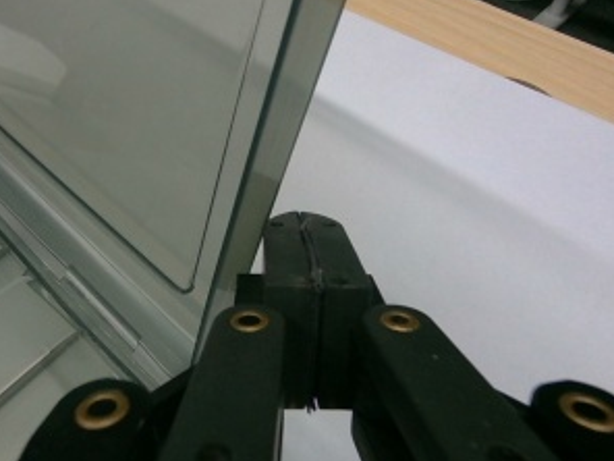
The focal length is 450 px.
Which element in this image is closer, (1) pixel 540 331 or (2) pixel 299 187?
(1) pixel 540 331

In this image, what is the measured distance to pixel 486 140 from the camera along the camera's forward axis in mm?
209

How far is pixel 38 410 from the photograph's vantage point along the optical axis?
13.3 centimetres

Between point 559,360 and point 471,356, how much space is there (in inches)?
1.11

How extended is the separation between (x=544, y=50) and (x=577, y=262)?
17.1 centimetres

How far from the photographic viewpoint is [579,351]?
159 millimetres

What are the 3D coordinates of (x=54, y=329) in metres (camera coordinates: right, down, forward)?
(-0.079, 0.031, 0.134)

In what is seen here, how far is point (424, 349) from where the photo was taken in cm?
6.6

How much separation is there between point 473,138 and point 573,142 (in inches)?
1.67

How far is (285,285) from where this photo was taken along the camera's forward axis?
0.078m

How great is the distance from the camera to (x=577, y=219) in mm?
188

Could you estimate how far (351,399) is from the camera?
3.17 inches

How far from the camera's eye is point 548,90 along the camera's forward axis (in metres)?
0.269

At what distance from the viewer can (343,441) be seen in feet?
0.452

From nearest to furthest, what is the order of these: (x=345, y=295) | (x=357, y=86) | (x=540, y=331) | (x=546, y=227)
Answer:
(x=345, y=295), (x=540, y=331), (x=546, y=227), (x=357, y=86)

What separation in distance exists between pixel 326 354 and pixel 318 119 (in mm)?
150

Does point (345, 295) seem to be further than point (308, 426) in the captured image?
No

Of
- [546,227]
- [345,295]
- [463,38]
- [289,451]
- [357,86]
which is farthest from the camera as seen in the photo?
[463,38]

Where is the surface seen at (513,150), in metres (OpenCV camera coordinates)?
(0.089, -0.035, 0.206)

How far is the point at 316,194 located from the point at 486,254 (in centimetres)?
6.8

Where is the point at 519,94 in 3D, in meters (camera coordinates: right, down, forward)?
(0.101, -0.065, 0.226)

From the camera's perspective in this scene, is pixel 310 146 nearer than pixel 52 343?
No

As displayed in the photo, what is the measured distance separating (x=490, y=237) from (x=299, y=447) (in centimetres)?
10.5
